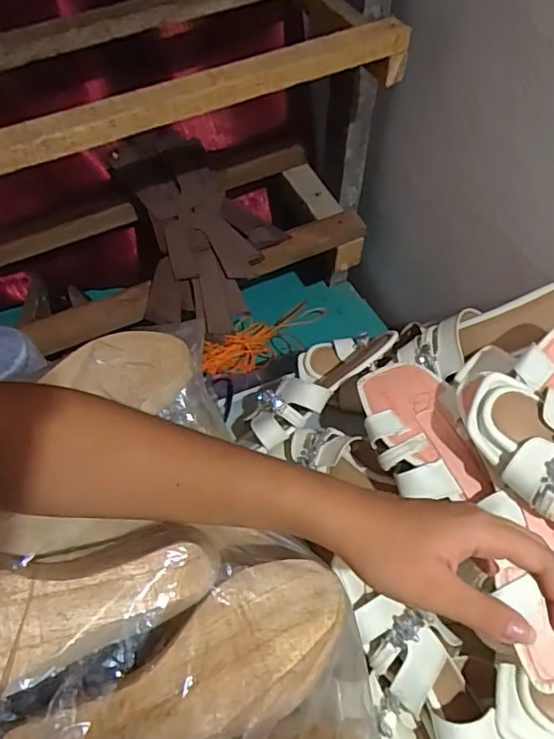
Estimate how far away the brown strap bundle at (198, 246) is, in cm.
69.3
